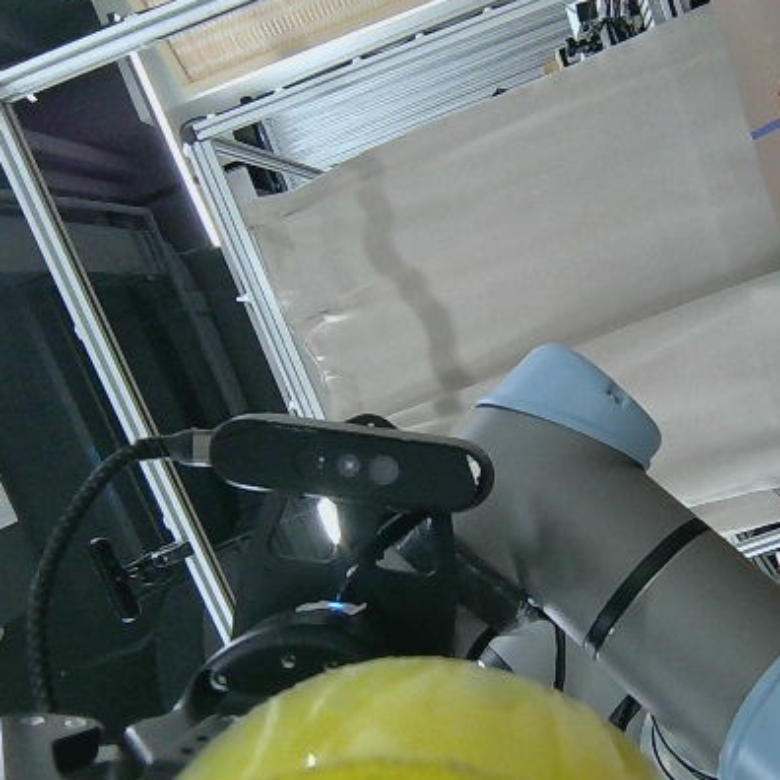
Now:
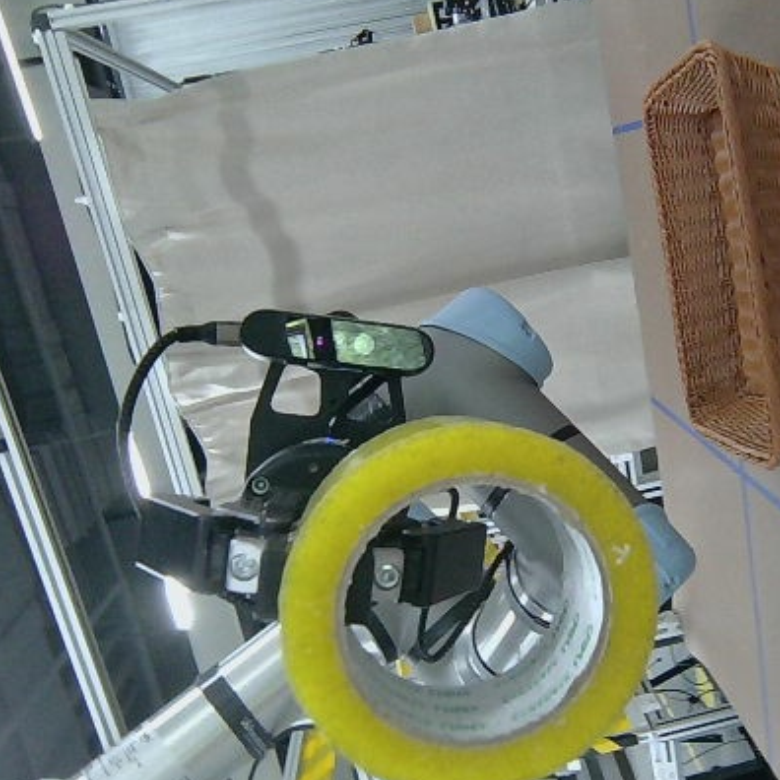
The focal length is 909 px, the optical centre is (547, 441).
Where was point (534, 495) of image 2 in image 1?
moved
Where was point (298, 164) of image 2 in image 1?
[438, 230]
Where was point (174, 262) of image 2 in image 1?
[334, 345]
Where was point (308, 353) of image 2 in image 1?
moved
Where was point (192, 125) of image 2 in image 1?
[335, 210]
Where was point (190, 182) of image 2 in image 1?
[339, 265]
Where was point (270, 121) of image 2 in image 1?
[407, 192]
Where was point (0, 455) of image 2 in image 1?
[188, 560]
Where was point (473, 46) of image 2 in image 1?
[597, 78]
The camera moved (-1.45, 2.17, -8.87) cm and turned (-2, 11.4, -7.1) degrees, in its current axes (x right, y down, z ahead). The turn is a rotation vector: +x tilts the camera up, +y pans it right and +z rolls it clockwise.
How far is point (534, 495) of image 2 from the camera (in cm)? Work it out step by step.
Same point in image 1: it moved, so can't triangulate
Depth ≈ 26.3 cm
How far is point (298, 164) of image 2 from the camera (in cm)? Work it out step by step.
Same point in image 1: (438, 230)
Lens distortion: small
With the camera's turn undone = (438, 230) rotated by (2, -11.4, 7.1) degrees = (277, 162)
Disparity in x = 277 - 298 = -21 px
Pixels from centre = 277 - 547 = -270 px
Depth = (focal length * move right - pixels from centre * move ahead) / disparity = (909 * (-1.45) - (-270) * (-8.87)) / (-21) = (-1318.05 - 2394.9) / (-21) = -3712.95 / (-21) = 176.8 cm
